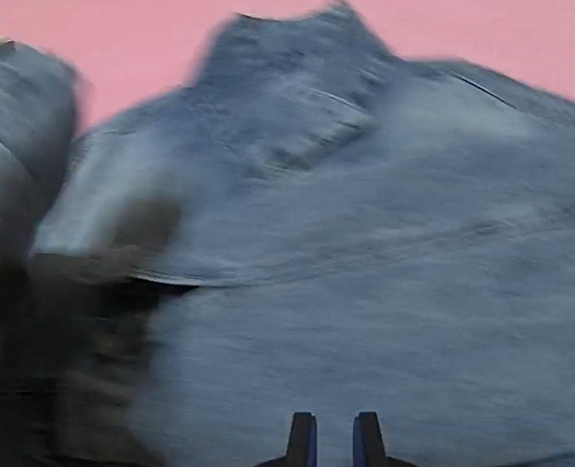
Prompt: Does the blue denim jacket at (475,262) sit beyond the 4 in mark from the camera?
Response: yes

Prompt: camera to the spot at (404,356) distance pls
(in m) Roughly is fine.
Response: 0.21 m.

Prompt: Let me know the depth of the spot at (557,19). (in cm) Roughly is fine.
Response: Approximately 35 cm.

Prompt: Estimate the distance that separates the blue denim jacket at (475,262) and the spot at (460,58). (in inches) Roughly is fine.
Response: Approximately 8 in.

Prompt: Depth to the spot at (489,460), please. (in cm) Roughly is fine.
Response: I'd estimate 17 cm.

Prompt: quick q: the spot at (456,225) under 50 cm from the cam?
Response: yes

